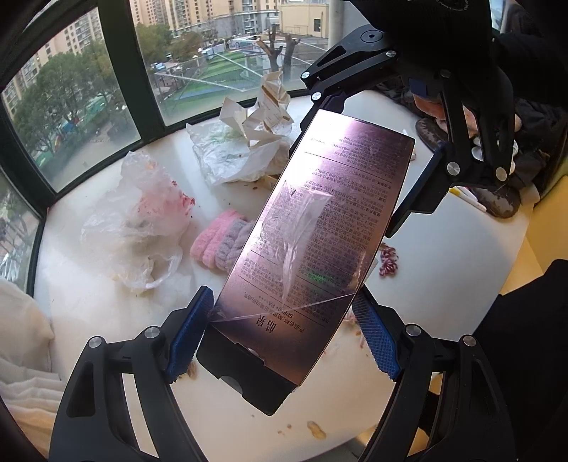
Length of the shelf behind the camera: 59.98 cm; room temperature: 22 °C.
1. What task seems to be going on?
Clearing rubbish off a table
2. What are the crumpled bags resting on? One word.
Table
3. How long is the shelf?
59.98 cm
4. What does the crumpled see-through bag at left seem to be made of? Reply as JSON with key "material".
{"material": "plastic"}
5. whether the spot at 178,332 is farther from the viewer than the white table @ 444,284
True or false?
false
